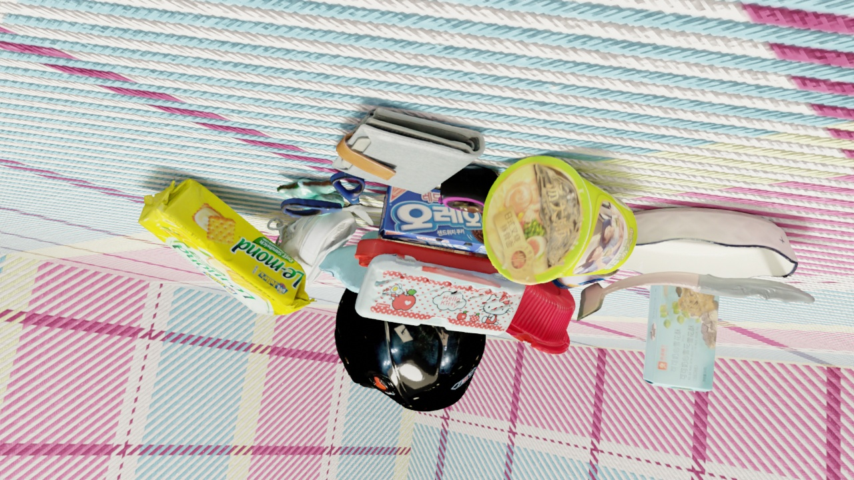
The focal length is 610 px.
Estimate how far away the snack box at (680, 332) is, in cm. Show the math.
Endpoints: (680, 287), (680, 389)
Physical size ≈ 13.4 cm
Size in the image = 389 - 287 = 102 px
Depth = focal length · physical size / size in the image = 610 · 13.4 / 102 = 80.1 cm
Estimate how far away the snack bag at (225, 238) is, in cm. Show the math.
Endpoints: (156, 193), (304, 307)
Physical size ≈ 25.3 cm
Size in the image = √((304 - 156)² + (307 - 193)²) = 187 px
Depth = focal length · physical size / size in the image = 610 · 25.3 / 187 = 82.5 cm
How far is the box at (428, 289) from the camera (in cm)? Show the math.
Endpoints: (360, 283), (517, 309)
Physical size ≈ 18.6 cm
Size in the image = √((517 - 360)² + (309 - 283)²) = 159 px
Depth = focal length · physical size / size in the image = 610 · 18.6 / 159 = 71.4 cm
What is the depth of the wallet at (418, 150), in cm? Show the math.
Endpoints: (345, 135), (468, 165)
Physical size ≈ 11.0 cm
Size in the image = √((468 - 345)² + (165 - 135)²) = 127 px
Depth = focal length · physical size / size in the image = 610 · 11.0 / 127 = 52.8 cm
